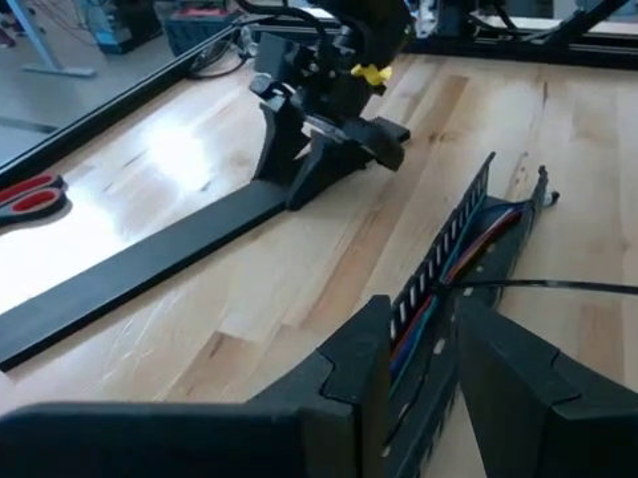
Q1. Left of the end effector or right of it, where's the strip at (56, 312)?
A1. Left, no doubt.

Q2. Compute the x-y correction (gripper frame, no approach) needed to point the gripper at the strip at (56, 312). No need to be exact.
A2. Go 25 cm to the left and 10 cm down.

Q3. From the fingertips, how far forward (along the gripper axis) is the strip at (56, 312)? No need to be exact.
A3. Something like 19 cm.

